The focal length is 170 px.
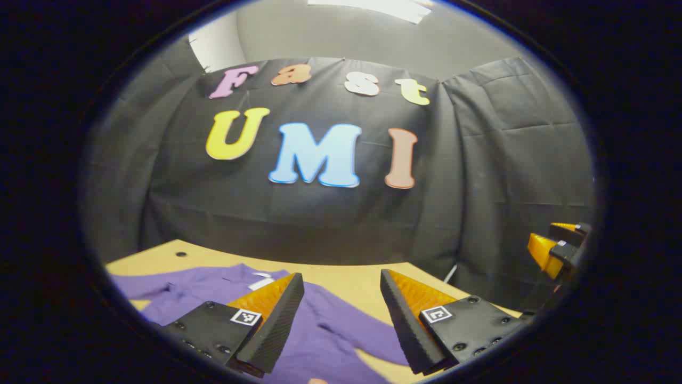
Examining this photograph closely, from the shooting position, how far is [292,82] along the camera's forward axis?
807 mm

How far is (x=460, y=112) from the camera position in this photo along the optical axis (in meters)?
0.750

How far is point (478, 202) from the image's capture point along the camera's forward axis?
0.643 meters

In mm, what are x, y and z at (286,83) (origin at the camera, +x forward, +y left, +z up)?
(807, 335, 795)

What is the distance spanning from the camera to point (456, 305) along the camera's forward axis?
63 millimetres

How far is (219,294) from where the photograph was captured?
287mm

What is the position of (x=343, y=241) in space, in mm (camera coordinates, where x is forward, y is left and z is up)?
(732, -15, -233)

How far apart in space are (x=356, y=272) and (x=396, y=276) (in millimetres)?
578

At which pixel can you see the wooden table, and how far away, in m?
(351, 280), 0.564 m

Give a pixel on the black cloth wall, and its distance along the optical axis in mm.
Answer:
[330, 214], 729 mm

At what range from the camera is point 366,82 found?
845mm

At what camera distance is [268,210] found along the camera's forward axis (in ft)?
2.274

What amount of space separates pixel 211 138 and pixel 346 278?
1044mm

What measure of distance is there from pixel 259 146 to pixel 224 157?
20.4cm

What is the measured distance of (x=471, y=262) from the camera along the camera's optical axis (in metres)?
0.596

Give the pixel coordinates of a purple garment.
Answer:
(325, 330)

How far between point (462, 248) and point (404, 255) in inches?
13.11

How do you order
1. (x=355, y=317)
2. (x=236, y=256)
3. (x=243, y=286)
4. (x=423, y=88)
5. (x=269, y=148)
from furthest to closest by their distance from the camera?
(x=423, y=88), (x=269, y=148), (x=236, y=256), (x=243, y=286), (x=355, y=317)

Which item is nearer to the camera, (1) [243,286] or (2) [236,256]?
(1) [243,286]

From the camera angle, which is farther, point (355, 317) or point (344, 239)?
point (344, 239)
